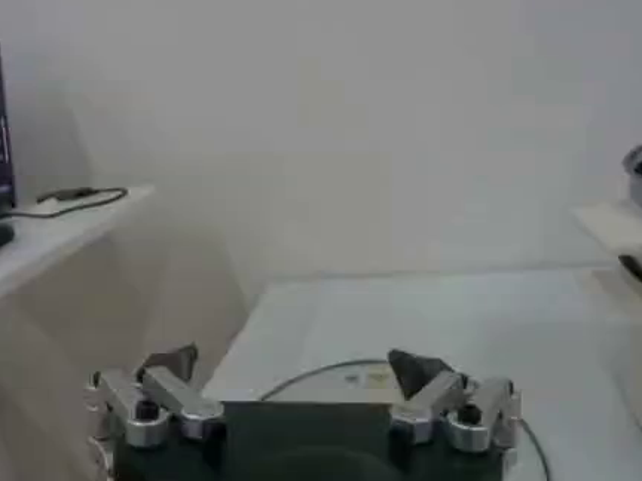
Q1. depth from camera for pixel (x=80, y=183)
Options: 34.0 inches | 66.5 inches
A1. 34.0 inches

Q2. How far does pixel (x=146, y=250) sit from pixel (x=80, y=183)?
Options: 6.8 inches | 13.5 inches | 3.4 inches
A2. 6.8 inches

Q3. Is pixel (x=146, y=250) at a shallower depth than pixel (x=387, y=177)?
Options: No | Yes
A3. No

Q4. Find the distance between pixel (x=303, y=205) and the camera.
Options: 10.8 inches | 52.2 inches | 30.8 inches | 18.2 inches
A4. 30.8 inches

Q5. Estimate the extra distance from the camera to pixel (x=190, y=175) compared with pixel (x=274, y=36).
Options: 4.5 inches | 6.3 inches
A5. 4.5 inches

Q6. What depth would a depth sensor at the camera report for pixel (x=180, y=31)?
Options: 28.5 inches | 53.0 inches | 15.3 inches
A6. 28.5 inches

